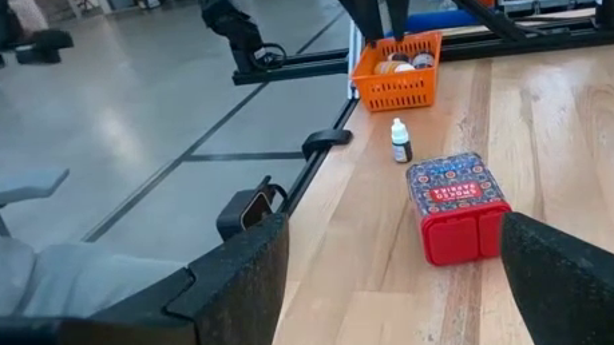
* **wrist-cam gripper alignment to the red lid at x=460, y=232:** 67mm to the right; 105mm down.
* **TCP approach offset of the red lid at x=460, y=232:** 177mm.
